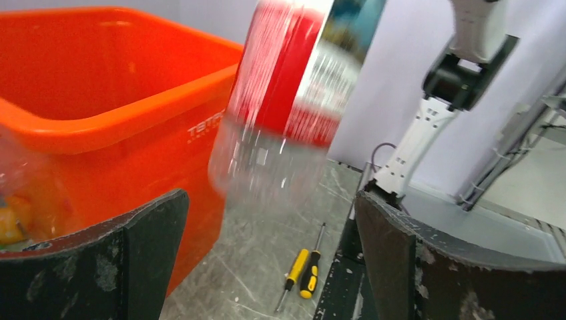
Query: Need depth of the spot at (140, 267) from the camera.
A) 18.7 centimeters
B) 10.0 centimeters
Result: B
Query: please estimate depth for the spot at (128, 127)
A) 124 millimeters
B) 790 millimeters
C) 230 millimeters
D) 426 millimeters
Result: C
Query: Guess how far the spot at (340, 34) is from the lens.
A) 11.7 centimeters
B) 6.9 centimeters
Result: A
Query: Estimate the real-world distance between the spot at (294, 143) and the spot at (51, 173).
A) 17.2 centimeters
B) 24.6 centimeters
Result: B
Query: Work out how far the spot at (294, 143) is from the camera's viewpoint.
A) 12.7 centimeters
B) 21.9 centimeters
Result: A
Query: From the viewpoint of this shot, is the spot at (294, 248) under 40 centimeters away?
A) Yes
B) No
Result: B
